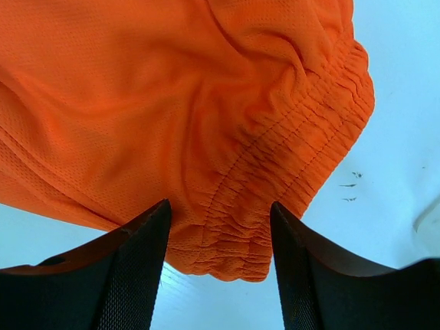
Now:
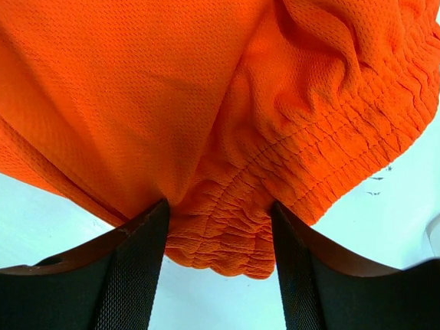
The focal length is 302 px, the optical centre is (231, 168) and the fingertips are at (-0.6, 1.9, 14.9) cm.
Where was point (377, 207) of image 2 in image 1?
[358, 209]
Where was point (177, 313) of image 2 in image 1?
[186, 323]
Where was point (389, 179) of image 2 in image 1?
[362, 184]
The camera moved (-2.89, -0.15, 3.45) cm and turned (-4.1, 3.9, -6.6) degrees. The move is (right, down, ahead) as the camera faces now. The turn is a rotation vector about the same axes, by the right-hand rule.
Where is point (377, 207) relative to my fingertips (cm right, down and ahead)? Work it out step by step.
In image 1: (358, 209)
Lens distortion: small
Corrected for the turn = (358, 209) rotated by (4.1, -3.9, 6.6) degrees = (329, 199)
Shift in x = 329 - 377 = -48 px
Pixels from centre = 329 - 231 = 98 px
Depth = (focal length × move right - pixels from centre × move ahead) / shift = (302 × (-2.89) - 98 × 3.45) / (-48) = (-872.78 - 338.1) / (-48) = -1210.88 / (-48) = 25.2 cm
Right of the camera = (x - centre x) × depth / focal length = (377 - 231) × 25.2 / 302 = 12.2 cm
Down from the camera = (y - centre y) × depth / focal length = (207 - 168) × 25.2 / 302 = 3.3 cm
From the fingertips = (right, down, depth) - fingertips = (12.2, 3.3, 25.2) - (-0.6, 1.9, 14.9) = (12.8, 1.4, 10.3) cm
If I closed now, would that point be between the fingertips? no
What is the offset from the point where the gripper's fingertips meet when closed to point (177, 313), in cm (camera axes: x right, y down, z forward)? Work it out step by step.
In image 1: (186, 323)
Lens distortion: small
Corrected for the turn = (186, 323) rotated by (4.1, -3.9, 6.6) degrees = (151, 291)
Shift in x = 151 - 177 = -26 px
Pixels from centre = 151 - 231 = -80 px
Depth = (focal length × move right - pixels from centre × move ahead) / shift = (302 × (-2.89) - (-80) × 3.45) / (-26) = (-872.78 - (-276)) / (-26) = -596.78 / (-26) = 23.0 cm
Right of the camera ≈ -4.2 cm
Down from the camera ≈ 11.2 cm
From the fingertips = (right, down, depth) - fingertips = (-4.2, 11.2, 23.0) - (-0.6, 1.9, 14.9) = (-3.6, 9.3, 8.1) cm
If I closed now, would that point be between the fingertips? no
